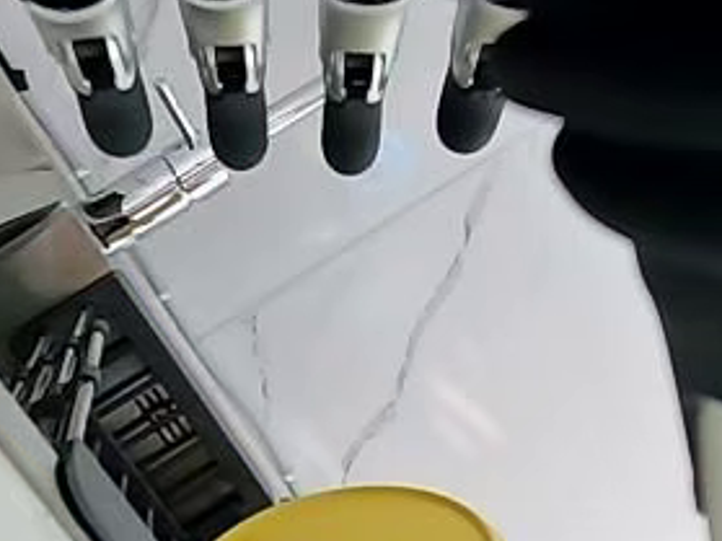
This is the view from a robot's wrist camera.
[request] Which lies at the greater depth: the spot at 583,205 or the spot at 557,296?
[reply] the spot at 557,296
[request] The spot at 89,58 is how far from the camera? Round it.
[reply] about 0.14 m
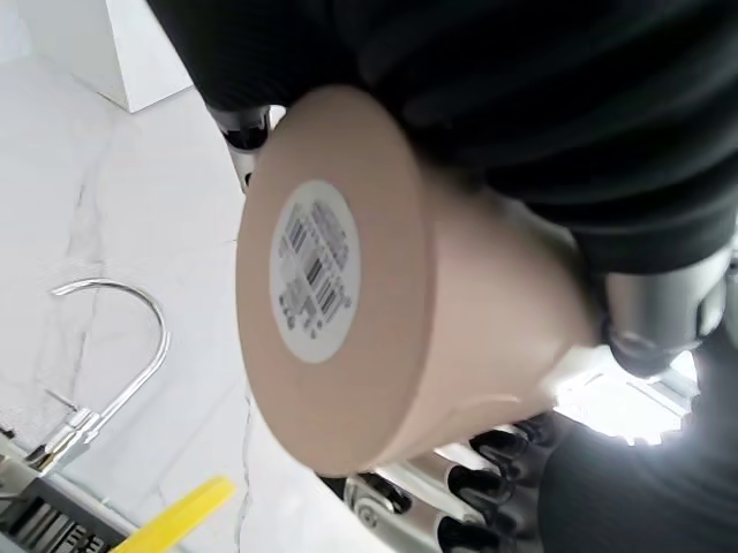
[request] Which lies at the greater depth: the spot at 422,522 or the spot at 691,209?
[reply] the spot at 422,522
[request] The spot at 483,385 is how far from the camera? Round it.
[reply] about 0.07 m
